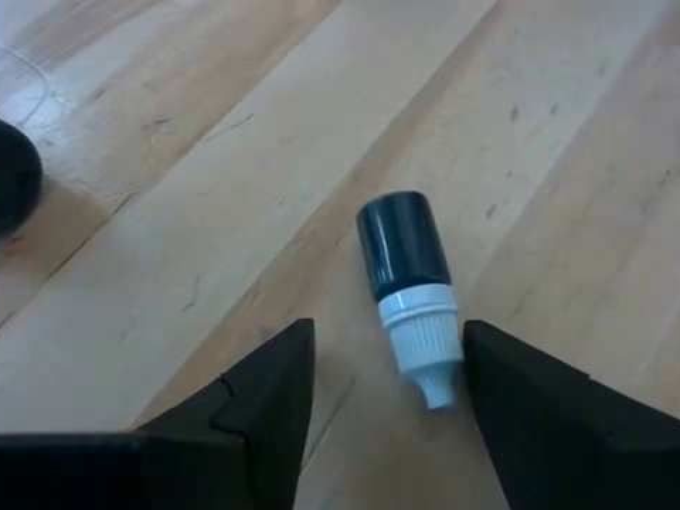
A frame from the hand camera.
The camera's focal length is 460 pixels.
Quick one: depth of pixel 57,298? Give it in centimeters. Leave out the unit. 12.1
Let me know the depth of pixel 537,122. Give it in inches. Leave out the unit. 5.2
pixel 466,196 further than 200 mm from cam no
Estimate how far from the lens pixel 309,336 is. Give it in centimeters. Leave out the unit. 9.8
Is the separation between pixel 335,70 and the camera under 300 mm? yes
